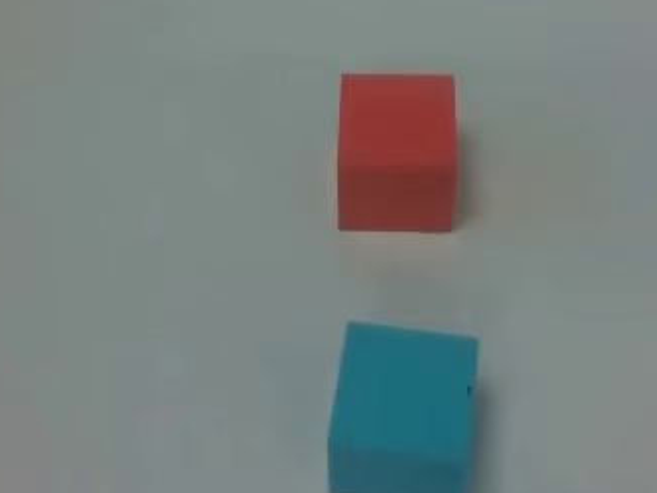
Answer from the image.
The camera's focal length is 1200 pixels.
[request] Camera distance of pixel (514,12)? In mm, please. Reply in plain English.
[reply] Pixel (514,12) sits about 482 mm away.
[request] Camera distance of pixel (298,440)? In mm, please. Reply in plain English.
[reply] Pixel (298,440) sits about 374 mm away.
[request] Camera distance of pixel (558,72)? In mm, please. Reply in plain English.
[reply] Pixel (558,72) sits about 463 mm away.
